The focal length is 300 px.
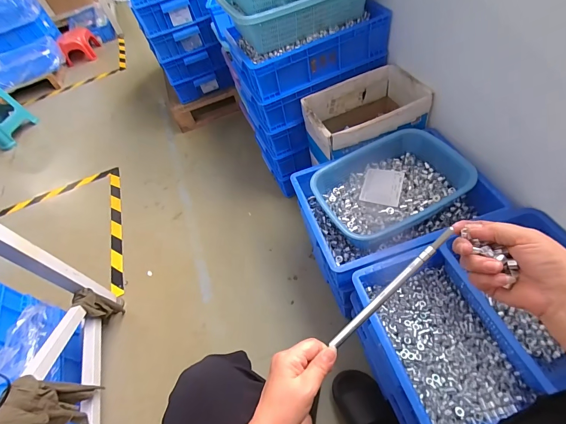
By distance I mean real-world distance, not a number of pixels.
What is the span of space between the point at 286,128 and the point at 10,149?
1.64 metres

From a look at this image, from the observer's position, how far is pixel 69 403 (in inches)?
26.81

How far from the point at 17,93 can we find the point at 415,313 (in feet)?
8.14

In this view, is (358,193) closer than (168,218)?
Yes

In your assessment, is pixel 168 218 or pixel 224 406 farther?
pixel 168 218

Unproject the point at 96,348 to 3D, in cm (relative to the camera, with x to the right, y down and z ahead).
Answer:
(-49.8, 36.4, 81.4)

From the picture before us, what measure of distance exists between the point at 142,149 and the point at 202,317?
3.197 ft

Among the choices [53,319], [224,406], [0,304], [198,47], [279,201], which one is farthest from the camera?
[198,47]

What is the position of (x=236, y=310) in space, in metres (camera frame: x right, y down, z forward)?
(-0.142, 0.304, 0.940)

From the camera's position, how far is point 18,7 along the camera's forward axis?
6.189 feet

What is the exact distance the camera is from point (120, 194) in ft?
4.37

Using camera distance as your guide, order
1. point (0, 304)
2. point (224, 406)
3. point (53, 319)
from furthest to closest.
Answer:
1. point (53, 319)
2. point (0, 304)
3. point (224, 406)

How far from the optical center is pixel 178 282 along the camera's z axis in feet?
3.30

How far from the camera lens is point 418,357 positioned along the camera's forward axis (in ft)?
1.92

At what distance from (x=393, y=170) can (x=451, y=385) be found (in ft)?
1.57

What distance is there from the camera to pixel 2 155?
1.61 metres

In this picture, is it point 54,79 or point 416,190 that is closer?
point 416,190

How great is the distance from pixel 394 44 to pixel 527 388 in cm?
86.2

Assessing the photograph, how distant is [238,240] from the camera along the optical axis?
42.88 inches

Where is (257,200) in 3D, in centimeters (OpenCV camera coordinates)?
(-10.1, -4.6, 120.0)

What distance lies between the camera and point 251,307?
94.1cm

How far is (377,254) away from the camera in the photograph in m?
0.63

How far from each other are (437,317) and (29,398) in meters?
0.79
